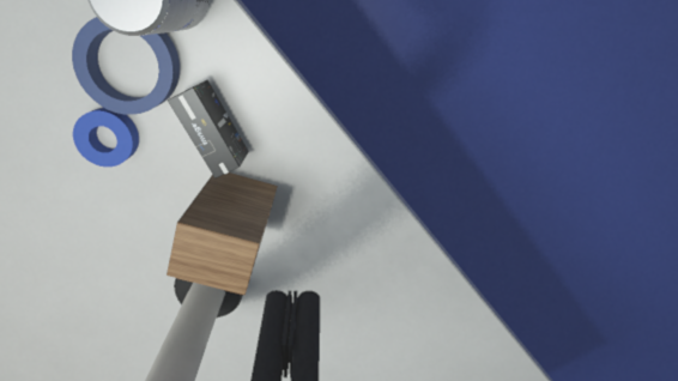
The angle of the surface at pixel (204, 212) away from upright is 0 degrees.
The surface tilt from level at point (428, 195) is 0 degrees.
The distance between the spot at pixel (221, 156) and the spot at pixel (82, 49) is 182 millimeters.
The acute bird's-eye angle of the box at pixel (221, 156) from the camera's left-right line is 65 degrees.
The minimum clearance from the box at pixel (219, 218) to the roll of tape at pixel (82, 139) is 95 millimeters.
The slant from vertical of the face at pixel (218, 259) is 90 degrees.
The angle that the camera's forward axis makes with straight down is 24 degrees.
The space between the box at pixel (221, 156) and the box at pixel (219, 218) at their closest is 12 millimeters.
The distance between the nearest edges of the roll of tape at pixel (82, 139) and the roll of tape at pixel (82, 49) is 6 millimeters.
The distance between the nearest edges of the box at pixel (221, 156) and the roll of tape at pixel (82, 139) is 73 millimeters.
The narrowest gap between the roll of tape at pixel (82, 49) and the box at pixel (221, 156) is 9 millimeters.
